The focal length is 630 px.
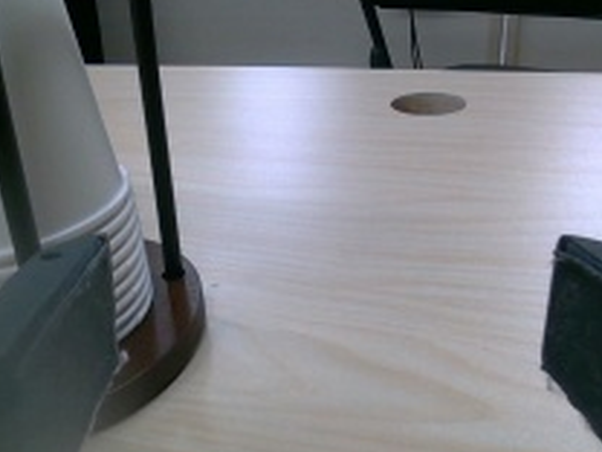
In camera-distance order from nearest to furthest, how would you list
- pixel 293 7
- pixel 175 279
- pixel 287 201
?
pixel 175 279 < pixel 287 201 < pixel 293 7

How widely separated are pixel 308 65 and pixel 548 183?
1.390 metres

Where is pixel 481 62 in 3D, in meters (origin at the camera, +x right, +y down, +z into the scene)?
(0.428, -0.388, 1.513)

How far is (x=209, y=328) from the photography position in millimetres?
221

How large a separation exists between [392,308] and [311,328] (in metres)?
0.031

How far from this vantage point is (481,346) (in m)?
0.205

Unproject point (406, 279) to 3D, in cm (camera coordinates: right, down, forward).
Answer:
(4.0, 2.1, 24.2)

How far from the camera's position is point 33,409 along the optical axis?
69 millimetres

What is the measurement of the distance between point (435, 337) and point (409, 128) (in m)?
0.200

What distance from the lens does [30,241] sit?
0.507 feet

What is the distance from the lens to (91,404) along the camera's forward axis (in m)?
0.087

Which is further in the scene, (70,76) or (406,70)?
(406,70)

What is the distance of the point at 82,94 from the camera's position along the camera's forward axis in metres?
0.174

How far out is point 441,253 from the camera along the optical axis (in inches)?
10.13

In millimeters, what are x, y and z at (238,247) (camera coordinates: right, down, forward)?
(-27, 9, 270)

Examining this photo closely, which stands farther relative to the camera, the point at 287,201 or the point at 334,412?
the point at 287,201

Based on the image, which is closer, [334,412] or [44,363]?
[44,363]

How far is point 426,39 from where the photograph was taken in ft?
4.988

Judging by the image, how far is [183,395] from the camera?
0.192 m

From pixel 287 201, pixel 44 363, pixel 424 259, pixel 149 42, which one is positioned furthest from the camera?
pixel 287 201

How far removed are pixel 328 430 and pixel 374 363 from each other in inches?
1.26

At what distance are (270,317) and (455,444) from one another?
3.19 inches

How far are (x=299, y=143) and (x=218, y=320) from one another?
0.172m
